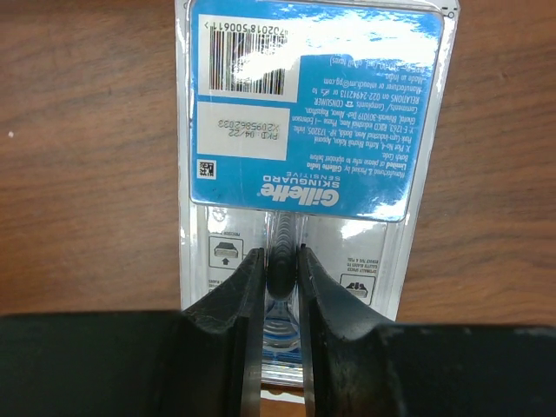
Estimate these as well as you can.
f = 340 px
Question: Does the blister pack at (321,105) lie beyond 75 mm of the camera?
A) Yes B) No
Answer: A

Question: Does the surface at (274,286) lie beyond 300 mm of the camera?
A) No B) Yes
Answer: A

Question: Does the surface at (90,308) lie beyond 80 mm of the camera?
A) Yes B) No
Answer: A

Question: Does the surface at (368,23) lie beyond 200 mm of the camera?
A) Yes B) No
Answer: B

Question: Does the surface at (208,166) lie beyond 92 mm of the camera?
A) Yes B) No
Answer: A

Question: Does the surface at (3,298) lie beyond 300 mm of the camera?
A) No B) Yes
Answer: A

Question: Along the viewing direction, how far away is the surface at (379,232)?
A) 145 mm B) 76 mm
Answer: A

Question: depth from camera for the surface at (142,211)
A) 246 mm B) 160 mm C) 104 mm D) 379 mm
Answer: B

